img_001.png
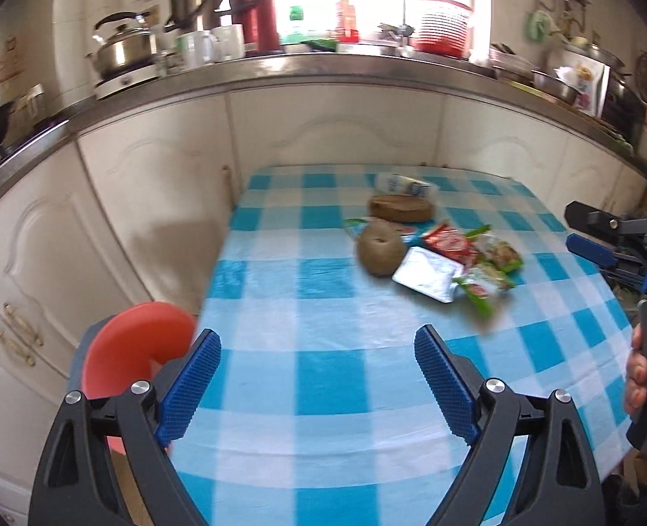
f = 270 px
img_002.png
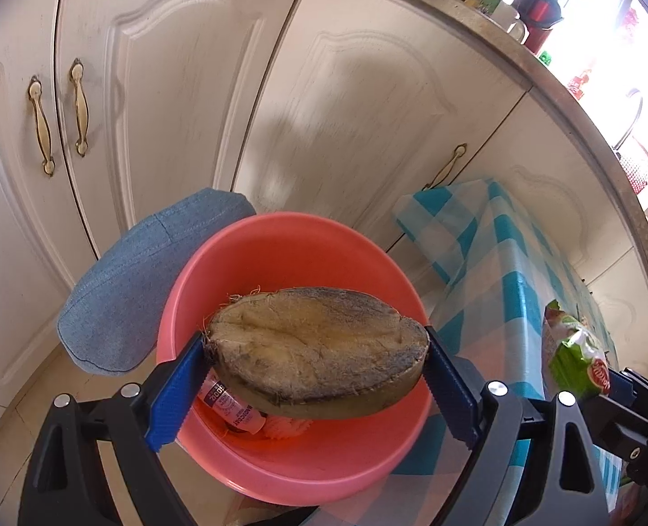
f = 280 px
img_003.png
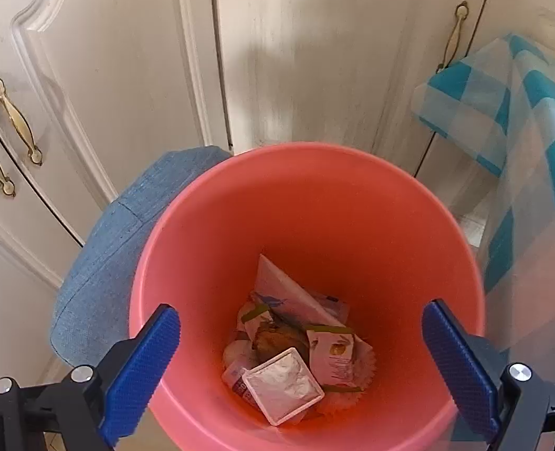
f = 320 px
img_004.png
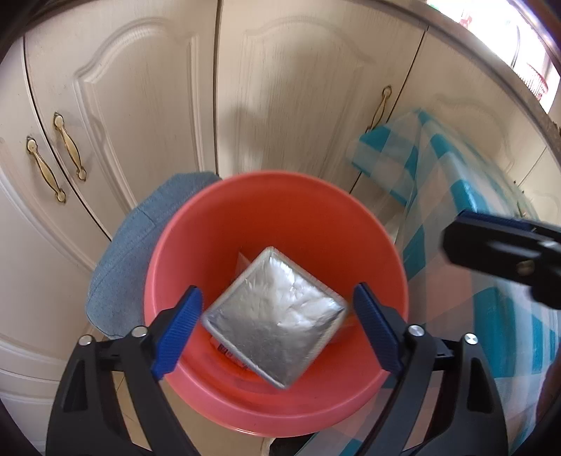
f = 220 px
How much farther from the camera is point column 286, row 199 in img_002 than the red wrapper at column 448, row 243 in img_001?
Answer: 35.3 centimeters
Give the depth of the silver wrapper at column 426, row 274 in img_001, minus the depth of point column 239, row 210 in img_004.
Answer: 4.6 centimeters
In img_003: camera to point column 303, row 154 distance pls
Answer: 23.2 centimeters
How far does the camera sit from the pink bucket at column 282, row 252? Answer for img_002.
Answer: 25.6 centimeters
